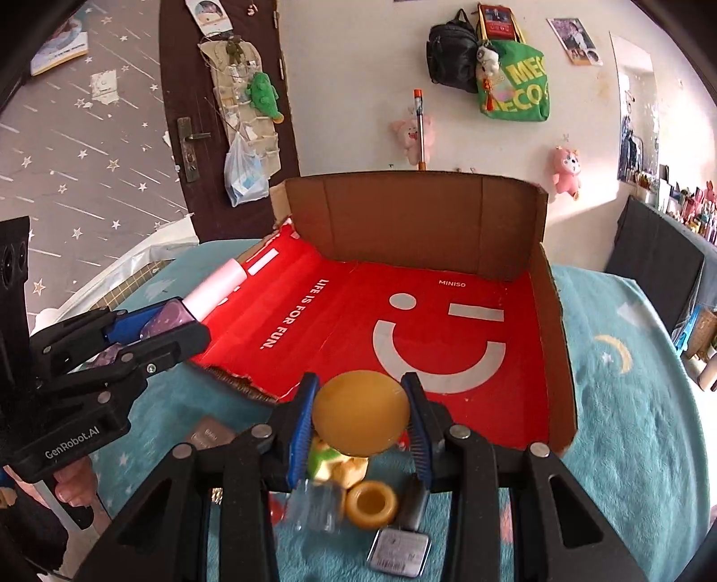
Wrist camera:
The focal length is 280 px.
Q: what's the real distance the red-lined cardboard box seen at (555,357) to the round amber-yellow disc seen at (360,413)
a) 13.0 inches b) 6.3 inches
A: b
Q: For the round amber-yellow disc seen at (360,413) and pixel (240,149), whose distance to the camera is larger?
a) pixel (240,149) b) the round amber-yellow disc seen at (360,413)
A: a
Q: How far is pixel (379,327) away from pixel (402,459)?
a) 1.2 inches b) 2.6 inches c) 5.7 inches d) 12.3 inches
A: c
